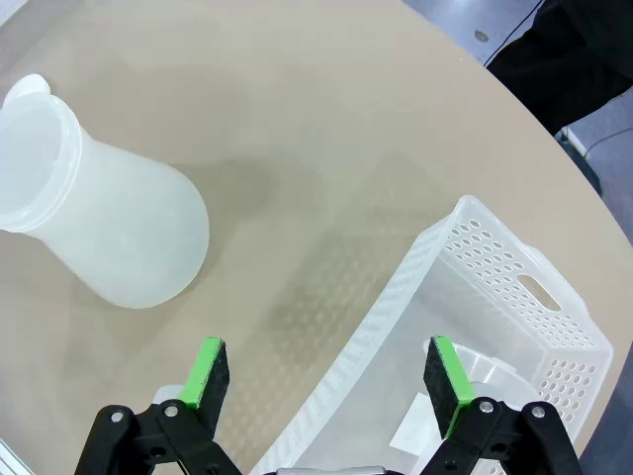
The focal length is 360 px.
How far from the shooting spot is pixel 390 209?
0.927 ft

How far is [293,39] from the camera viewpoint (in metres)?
0.29

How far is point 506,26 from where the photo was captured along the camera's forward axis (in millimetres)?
1447

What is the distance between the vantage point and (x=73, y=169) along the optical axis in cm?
9.3

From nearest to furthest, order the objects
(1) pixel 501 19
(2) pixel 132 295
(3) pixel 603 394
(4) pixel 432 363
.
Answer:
(4) pixel 432 363 → (2) pixel 132 295 → (3) pixel 603 394 → (1) pixel 501 19

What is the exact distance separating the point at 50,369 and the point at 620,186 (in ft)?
7.34

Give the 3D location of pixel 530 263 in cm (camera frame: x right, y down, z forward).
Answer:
(15.6, 1.6, 23.2)

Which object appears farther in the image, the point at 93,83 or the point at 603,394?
the point at 603,394

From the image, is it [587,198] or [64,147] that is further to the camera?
[587,198]

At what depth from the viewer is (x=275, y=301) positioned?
0.26 meters

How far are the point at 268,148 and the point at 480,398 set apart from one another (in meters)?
0.23

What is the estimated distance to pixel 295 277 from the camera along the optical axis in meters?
0.26

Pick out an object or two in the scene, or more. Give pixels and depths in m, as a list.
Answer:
- flask (94, 223): 0.119 m

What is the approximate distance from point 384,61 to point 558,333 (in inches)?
11.77

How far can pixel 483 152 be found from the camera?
30.8 centimetres

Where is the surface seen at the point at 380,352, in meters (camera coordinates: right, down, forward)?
(0.048, 0.086, 0.266)

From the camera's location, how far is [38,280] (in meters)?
0.22

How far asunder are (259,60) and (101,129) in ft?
0.48
